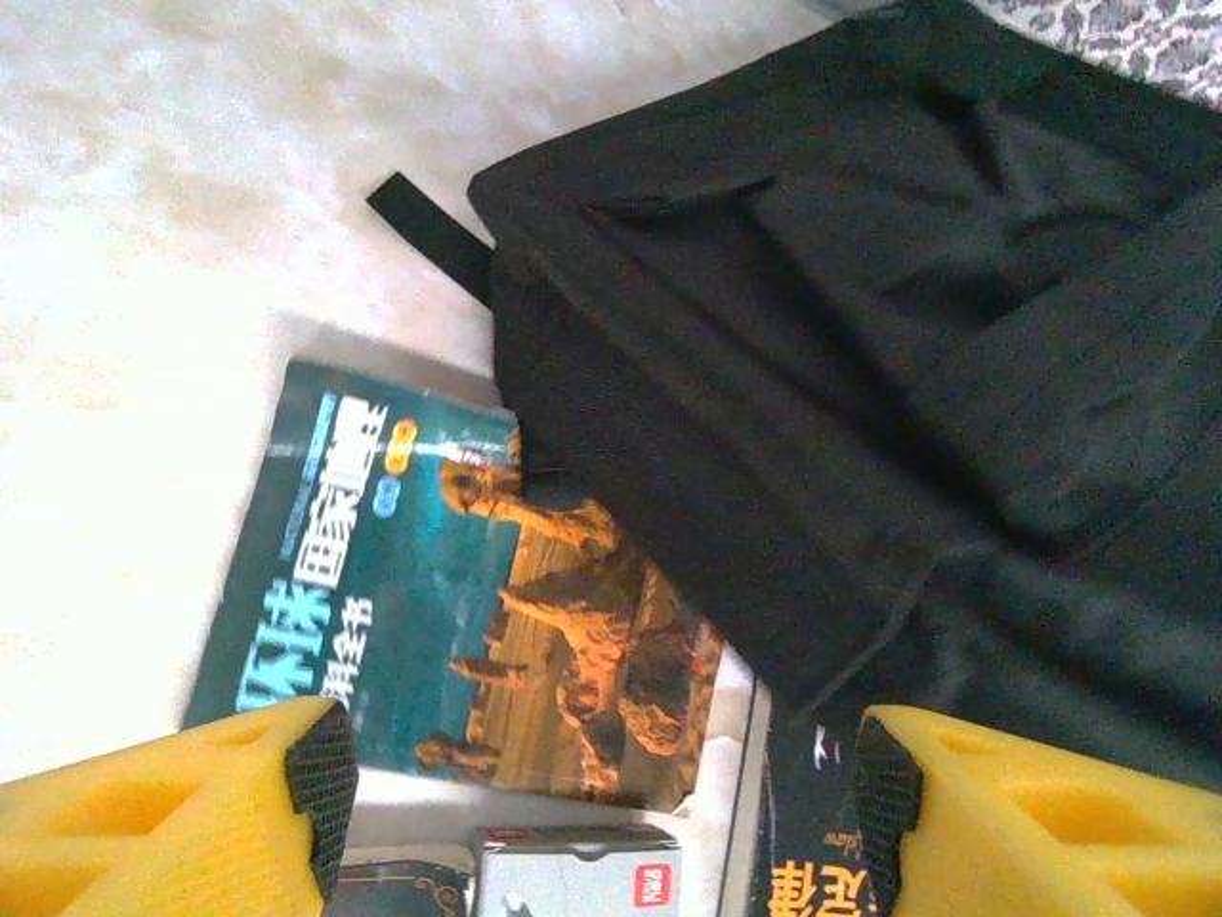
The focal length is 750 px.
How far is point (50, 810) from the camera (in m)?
0.07
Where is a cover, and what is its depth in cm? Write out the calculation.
Location: (457, 612)
Edge pixels: (433, 776), (512, 418)
Size in pixels = √((512 - 433)² + (776 - 418)²) = 367 px
Real size ≈ 15.7 cm
Depth = focal length · real size / size in pixels = 750 · 15.7 / 367 = 32.1 cm
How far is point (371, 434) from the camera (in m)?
0.33
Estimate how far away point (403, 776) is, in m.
0.31
